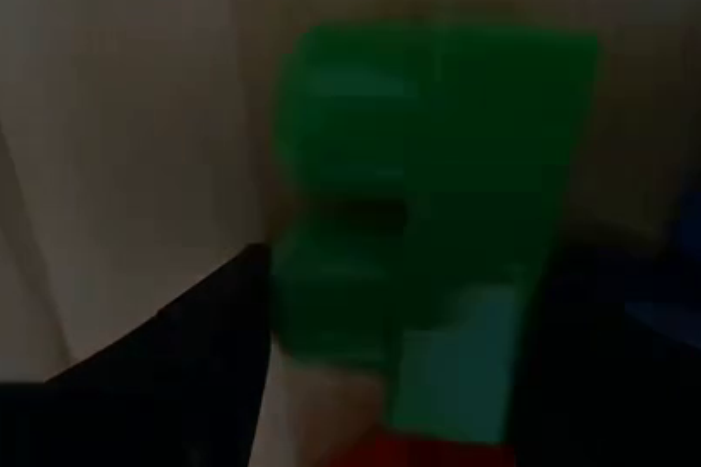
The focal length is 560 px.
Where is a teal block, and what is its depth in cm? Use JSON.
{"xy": [452, 360], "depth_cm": 8.6}
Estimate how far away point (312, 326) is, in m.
0.091
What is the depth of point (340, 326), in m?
0.090
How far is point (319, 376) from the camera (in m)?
0.124
